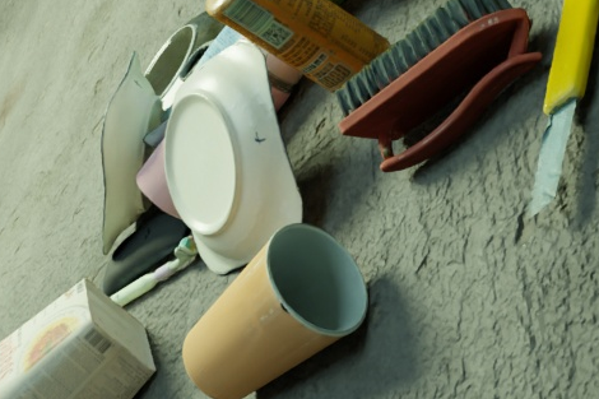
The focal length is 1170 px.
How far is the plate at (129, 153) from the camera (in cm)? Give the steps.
Opposite edges: (134, 53), (103, 253)
True span parallel to the image plane ≈ 19.3 cm
Apparent span = sqrt((134 - 103)^2 + (253 - 53)^2) = 202 px
Depth = focal length * true span / apparent span = 1170 * 19.3 / 202 = 111.8 cm
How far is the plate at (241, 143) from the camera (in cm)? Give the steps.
Opposite edges: (198, 64), (249, 261)
True span parallel to the image plane ≈ 15.8 cm
Apparent span = sqrt((249 - 198)^2 + (261 - 64)^2) = 203 px
Depth = focal length * true span / apparent span = 1170 * 15.8 / 203 = 91.1 cm
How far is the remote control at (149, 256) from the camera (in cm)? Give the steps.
Opposite edges: (173, 216), (109, 295)
True span parallel to the image plane ≈ 9.3 cm
Apparent span = sqrt((173 - 109)^2 + (295 - 216)^2) = 102 px
Depth = focal length * true span / apparent span = 1170 * 9.3 / 102 = 106.7 cm
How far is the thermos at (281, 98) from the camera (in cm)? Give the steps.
Opposite edges: (268, 56), (164, 213)
True span parallel to the image plane ≈ 16.2 cm
Apparent span = sqrt((268 - 164)^2 + (213 - 56)^2) = 188 px
Depth = focal length * true span / apparent span = 1170 * 16.2 / 188 = 100.8 cm
